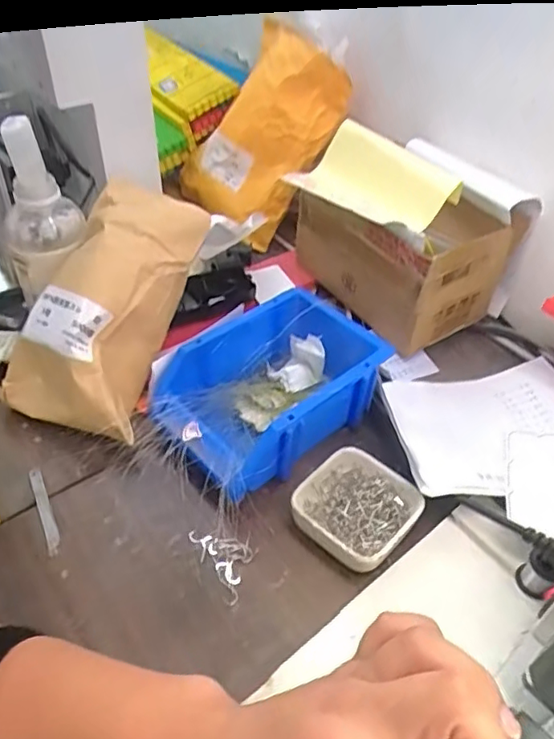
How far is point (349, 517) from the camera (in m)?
0.44
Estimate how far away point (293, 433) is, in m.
0.48
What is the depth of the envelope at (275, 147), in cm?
72.2
